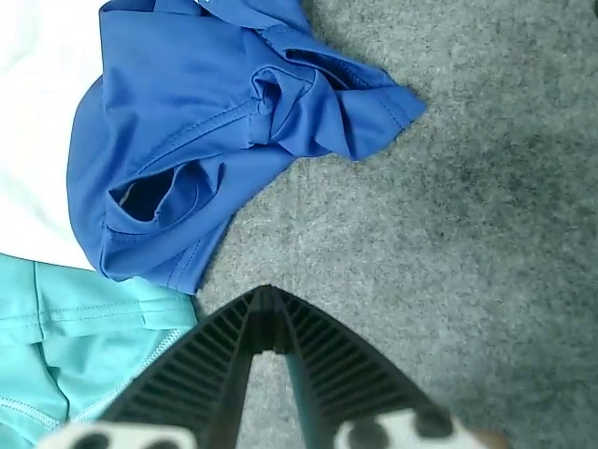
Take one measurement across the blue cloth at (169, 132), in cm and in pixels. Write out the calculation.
Physical span ≈ 16.7 cm
Opposite edges: (69, 209), (309, 27)
Apparent span = sqrt((309 - 69)^2 + (209 - 27)^2) = 301 px
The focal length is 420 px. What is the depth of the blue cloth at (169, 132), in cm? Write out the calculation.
Distance = focal length * physical span / apparent span = 420 * 16.7 / 301 = 23.3 cm
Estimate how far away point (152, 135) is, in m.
0.251
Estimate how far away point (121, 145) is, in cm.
24.6
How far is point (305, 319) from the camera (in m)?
0.115
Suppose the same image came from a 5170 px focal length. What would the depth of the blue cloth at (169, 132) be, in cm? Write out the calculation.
Distance = focal length * physical span / apparent span = 5170 * 16.7 / 301 = 286.8 cm
